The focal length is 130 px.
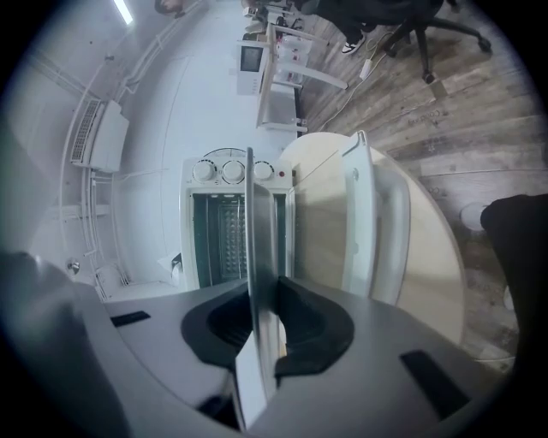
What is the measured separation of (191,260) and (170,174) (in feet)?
6.383

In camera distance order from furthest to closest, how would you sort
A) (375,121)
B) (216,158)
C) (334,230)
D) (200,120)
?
(200,120) → (375,121) → (216,158) → (334,230)

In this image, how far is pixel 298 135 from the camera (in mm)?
1794

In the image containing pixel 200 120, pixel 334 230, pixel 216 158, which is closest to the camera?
pixel 334 230

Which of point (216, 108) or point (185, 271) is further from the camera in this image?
point (216, 108)

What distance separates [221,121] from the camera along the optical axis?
1.589 meters

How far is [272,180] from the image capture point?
0.935 feet

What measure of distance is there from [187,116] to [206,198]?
2198 mm

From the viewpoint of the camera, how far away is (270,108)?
5.231 feet

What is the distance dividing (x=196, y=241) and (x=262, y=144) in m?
1.831

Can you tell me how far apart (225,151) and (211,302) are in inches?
61.60

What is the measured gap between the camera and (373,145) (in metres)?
0.711

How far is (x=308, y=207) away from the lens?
0.849ft

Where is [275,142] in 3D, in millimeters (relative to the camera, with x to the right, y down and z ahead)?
(47, -1095, 1765)

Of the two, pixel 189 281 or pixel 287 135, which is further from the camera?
pixel 287 135

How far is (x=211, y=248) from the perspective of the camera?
345 mm

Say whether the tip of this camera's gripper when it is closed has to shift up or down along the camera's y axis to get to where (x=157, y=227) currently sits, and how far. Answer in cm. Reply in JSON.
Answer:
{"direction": "down", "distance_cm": 12.4}

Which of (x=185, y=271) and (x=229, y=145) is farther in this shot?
(x=229, y=145)

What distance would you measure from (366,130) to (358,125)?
10.7 centimetres

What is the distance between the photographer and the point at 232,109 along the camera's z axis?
1593mm

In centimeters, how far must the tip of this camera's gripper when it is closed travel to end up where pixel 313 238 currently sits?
15.9

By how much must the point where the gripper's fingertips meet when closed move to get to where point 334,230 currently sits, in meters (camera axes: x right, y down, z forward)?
(0.103, -0.031, 0.082)

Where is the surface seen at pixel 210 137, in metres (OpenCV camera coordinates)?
(-0.889, -1.136, 1.588)

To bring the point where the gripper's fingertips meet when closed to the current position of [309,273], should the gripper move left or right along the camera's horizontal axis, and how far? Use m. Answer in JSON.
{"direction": "right", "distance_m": 0.083}

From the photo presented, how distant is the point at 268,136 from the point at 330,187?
6.286 feet

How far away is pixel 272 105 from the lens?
63.19 inches

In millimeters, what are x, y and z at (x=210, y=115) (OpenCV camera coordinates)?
(-928, -1507, 1545)
